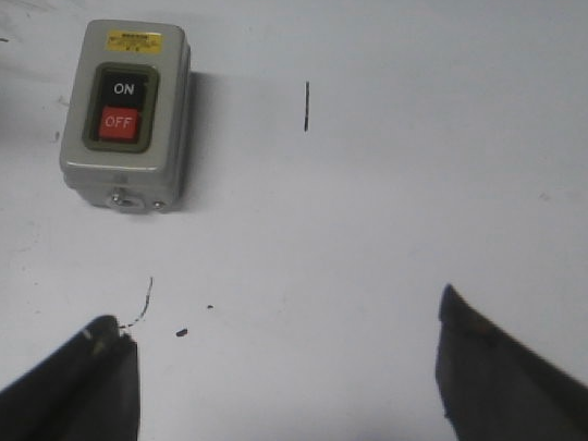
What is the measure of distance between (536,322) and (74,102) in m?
0.28

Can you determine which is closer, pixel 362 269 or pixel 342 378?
pixel 342 378

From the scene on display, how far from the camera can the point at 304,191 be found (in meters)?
0.33

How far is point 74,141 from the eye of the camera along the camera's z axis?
27.2cm

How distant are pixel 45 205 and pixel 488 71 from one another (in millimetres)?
303

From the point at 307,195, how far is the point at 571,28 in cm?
23.8

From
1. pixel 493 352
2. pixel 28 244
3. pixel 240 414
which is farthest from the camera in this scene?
pixel 28 244

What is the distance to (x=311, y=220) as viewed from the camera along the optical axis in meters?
0.32

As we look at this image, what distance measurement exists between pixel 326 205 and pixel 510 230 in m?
0.11

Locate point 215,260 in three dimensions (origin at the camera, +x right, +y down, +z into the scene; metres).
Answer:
(-0.046, 0.023, 0.309)

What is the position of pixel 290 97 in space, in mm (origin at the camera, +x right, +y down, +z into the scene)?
(-3, -82, 354)

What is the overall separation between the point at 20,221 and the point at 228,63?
0.17m

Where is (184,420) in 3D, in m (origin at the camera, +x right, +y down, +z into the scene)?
(-0.056, 0.103, 0.278)

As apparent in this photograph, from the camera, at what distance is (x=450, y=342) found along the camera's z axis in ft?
0.36

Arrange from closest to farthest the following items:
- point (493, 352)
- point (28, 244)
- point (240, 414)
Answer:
point (493, 352), point (240, 414), point (28, 244)

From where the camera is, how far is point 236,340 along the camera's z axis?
0.966ft

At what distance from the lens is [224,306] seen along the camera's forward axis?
0.986ft

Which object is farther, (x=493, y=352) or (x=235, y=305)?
(x=235, y=305)

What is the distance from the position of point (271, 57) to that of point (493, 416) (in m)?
0.31

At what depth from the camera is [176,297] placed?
29.9cm

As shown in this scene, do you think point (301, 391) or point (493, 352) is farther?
point (301, 391)

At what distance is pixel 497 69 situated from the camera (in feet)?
1.24

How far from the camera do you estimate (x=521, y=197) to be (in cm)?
34.3
